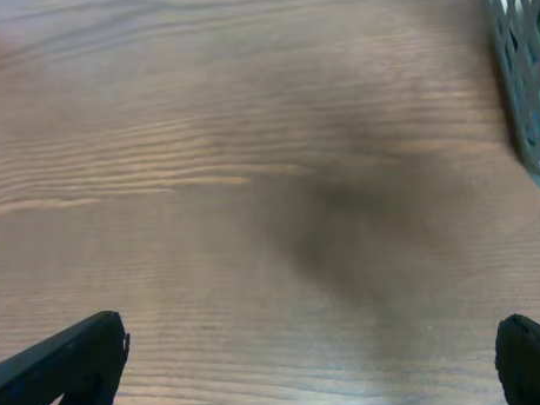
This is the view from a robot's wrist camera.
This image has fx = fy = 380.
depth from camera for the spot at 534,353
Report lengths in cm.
7 cm

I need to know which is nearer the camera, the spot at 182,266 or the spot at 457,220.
the spot at 457,220

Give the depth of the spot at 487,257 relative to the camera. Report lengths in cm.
28 cm

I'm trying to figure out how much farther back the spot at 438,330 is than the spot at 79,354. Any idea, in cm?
19 cm

